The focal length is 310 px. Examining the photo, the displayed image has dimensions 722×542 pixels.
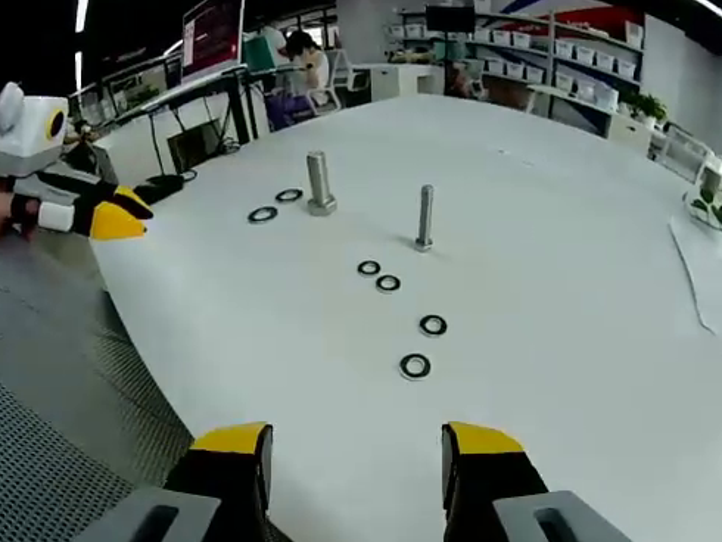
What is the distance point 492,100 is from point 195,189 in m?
5.120

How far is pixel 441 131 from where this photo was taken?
1.943ft

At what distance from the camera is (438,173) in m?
0.419

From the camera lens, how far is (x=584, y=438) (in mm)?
134

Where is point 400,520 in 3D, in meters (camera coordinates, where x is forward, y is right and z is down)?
(0.116, 0.021, 0.122)

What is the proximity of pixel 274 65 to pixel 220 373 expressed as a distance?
2.048 metres

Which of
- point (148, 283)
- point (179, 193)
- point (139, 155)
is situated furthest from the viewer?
point (139, 155)

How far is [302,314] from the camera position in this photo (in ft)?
0.746

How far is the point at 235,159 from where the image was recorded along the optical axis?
54.0 cm

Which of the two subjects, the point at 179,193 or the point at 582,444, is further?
the point at 179,193

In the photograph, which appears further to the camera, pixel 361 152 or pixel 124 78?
pixel 124 78

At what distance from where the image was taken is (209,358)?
0.197m

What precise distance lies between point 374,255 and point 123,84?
545.1 centimetres

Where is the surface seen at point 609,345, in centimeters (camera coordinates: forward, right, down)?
(18.2, 19.7, 5.4)

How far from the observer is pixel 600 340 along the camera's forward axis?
0.613 feet

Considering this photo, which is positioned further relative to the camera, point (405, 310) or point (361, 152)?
point (361, 152)

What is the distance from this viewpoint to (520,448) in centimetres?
8.0

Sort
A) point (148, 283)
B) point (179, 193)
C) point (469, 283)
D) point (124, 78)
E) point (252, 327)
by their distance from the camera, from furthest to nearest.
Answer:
point (124, 78) > point (179, 193) > point (148, 283) > point (469, 283) > point (252, 327)

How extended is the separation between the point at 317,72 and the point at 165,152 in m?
1.324

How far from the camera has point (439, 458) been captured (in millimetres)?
141

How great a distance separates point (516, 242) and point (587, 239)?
10.6 centimetres

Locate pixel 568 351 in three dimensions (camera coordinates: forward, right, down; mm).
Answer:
(185, 151, 55)

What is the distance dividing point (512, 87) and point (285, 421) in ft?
17.438
